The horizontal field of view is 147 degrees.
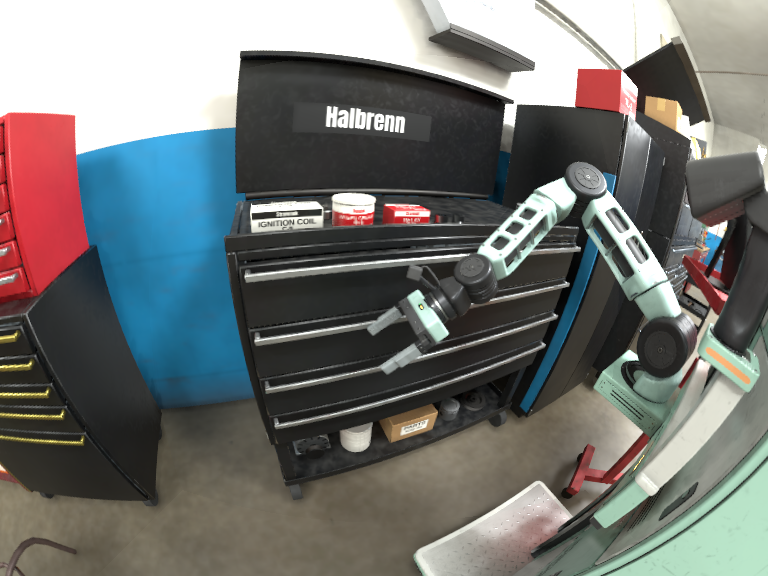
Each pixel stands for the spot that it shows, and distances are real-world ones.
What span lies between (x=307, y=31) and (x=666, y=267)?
2.02m

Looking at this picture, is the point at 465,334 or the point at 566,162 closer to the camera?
the point at 465,334

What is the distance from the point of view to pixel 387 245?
0.60 metres

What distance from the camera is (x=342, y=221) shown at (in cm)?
60.6

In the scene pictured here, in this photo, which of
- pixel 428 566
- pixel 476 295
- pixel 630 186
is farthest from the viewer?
pixel 630 186

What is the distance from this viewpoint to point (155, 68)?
59.5cm

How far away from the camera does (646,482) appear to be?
188 millimetres

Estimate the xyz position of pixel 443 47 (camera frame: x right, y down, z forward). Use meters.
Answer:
(0.252, -1.017, 0.959)

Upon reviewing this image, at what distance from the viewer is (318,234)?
53.1cm

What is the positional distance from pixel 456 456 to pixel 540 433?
0.50m

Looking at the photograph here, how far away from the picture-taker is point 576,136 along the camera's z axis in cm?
88.7

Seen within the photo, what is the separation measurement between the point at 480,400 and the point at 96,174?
6.158ft

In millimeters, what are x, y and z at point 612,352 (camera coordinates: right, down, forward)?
(1350, 381, 1377)

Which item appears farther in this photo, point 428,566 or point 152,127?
point 152,127

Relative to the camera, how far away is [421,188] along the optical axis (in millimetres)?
1096

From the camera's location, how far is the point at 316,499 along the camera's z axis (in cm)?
94.4

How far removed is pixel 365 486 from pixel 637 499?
1.07 m

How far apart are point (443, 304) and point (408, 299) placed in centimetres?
8.6

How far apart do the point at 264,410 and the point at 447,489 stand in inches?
33.51

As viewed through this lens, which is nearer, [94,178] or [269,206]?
[269,206]

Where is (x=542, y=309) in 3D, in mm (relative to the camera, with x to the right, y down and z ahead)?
(562, 76, 957)

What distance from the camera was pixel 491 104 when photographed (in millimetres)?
1036

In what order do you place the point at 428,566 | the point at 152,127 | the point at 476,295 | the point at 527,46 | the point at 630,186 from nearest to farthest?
the point at 476,295 → the point at 428,566 → the point at 152,127 → the point at 630,186 → the point at 527,46
